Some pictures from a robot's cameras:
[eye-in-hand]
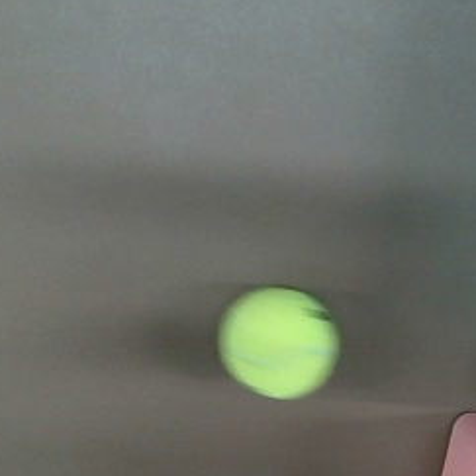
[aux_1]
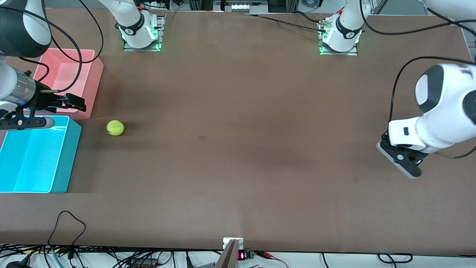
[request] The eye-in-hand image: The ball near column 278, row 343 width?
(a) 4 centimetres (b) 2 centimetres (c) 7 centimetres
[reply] c
